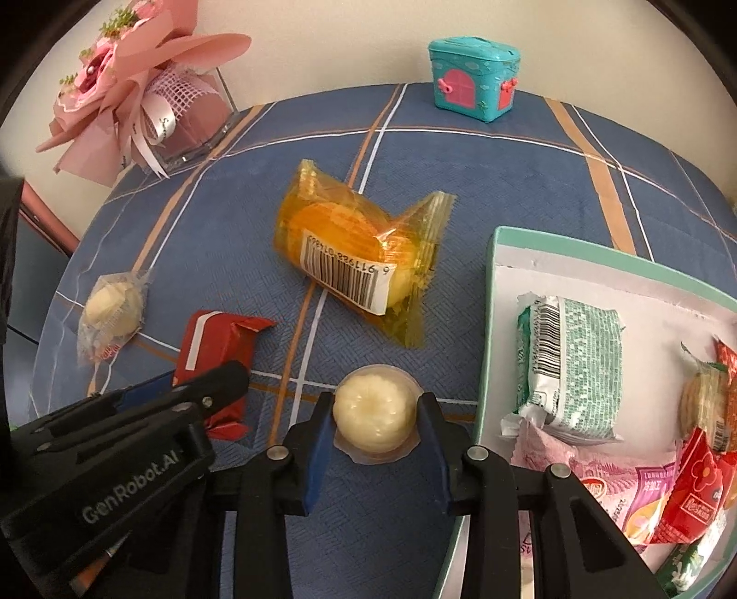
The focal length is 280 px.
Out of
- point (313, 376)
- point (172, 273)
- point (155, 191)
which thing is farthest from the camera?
point (155, 191)

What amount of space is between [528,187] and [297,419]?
0.213 meters

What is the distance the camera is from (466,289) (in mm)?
145

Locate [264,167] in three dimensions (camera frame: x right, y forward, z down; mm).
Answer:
(-104, 224, -149)

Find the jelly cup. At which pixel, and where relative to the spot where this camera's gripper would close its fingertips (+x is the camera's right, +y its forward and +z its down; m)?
(374, 409), offset (-0.001, -0.036, -0.007)

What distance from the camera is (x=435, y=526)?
10.3 centimetres

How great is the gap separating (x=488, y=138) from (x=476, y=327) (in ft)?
0.595

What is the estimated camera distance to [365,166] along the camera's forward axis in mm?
196

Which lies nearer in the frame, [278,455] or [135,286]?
[278,455]

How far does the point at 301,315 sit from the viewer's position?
0.157 meters

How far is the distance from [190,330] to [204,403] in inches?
2.17

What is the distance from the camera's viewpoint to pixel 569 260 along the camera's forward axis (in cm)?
12.5

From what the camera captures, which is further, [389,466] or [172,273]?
[172,273]

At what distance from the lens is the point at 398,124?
0.218 m

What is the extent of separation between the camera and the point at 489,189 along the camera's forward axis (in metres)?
0.169

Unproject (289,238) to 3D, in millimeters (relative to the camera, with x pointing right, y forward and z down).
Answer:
(-43, 135, -44)

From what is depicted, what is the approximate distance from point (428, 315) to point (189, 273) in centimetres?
18.4

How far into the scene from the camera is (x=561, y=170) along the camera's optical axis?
0.169m
